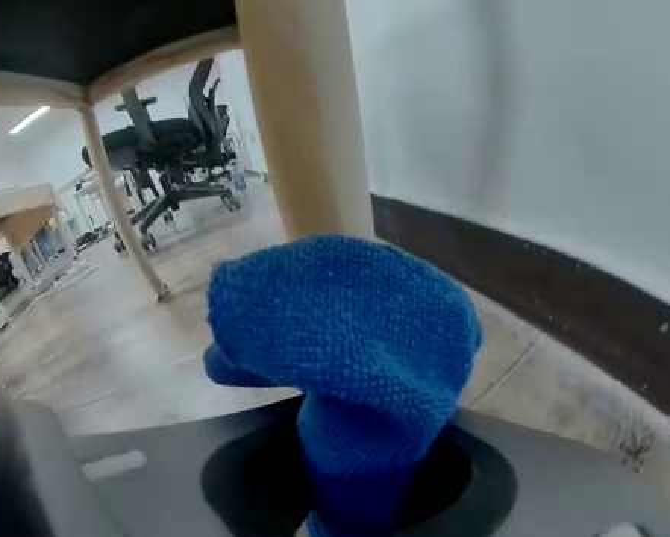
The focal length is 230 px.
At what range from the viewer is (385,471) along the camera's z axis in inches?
2.26

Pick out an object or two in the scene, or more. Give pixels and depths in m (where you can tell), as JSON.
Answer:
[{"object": "bunched blue knitted cloth", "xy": [343, 336], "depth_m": 0.056}, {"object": "dark skirting board", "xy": [593, 320]}]

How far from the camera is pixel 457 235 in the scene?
246mm

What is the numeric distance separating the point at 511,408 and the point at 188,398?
0.296m

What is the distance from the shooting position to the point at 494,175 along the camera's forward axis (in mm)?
177

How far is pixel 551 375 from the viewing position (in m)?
0.138

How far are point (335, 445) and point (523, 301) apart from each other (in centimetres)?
22.7

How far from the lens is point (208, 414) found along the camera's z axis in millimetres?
176

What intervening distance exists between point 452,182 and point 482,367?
19.6cm

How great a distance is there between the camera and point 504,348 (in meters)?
0.176

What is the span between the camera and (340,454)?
0.060 m

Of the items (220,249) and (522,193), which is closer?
(522,193)

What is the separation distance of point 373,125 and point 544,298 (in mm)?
328

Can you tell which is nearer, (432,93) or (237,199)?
(432,93)

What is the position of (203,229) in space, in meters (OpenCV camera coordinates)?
(-0.492, -0.146, 0.811)

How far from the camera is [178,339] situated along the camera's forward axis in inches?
11.15

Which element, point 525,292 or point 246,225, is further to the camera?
point 246,225

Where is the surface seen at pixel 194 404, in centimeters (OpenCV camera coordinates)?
(-14.0, 12.9, 18.8)
